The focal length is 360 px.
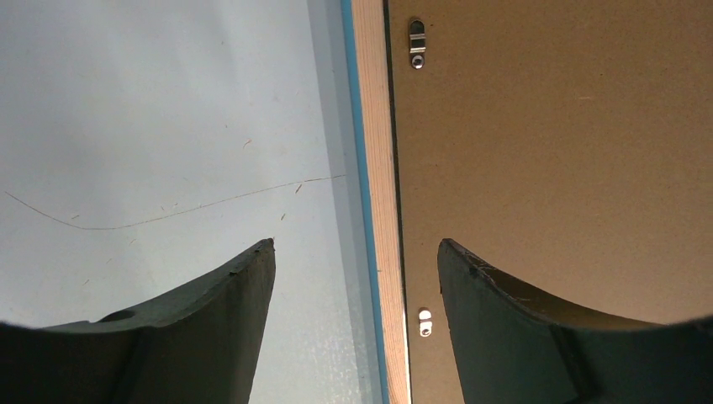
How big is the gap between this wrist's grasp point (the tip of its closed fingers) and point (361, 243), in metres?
0.083

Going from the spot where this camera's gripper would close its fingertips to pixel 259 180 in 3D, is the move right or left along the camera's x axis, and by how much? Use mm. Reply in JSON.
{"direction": "left", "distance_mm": 54}

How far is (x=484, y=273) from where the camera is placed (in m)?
0.104

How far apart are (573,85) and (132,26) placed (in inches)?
9.59

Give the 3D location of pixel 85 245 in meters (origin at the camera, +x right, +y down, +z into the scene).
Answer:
(-0.146, 0.023, 0.191)

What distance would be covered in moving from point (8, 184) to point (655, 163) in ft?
1.276

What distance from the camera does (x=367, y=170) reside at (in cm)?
21.3

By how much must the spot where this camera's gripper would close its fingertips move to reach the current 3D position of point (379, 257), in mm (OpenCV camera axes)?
(15, 17, 85)

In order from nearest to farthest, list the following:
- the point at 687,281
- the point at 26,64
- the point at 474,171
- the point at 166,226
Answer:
the point at 26,64 → the point at 166,226 → the point at 474,171 → the point at 687,281

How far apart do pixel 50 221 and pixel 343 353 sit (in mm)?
193

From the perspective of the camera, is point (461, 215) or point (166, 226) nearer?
point (166, 226)

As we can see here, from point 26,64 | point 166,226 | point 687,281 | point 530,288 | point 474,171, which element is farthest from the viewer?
point 687,281

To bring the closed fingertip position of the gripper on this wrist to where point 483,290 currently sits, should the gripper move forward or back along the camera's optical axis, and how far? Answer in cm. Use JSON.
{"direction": "back", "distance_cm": 5.5}

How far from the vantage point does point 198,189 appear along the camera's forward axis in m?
0.195

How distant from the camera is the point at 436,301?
10.34 inches

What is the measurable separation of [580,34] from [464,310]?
19.4 centimetres

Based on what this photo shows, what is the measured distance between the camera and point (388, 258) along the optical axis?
0.237 m

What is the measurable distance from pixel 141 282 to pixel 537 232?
25.8cm

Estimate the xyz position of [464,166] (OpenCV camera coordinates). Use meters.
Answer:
(0.066, -0.023, 0.228)

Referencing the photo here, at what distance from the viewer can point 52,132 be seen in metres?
0.169

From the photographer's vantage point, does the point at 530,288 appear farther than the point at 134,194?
No

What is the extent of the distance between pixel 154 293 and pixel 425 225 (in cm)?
17.0

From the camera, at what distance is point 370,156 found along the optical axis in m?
0.210

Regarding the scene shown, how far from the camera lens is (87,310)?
0.204 metres

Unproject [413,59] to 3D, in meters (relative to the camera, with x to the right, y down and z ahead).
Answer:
(0.029, -0.078, 0.196)

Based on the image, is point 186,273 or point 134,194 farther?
point 186,273

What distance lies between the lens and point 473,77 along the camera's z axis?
0.209m
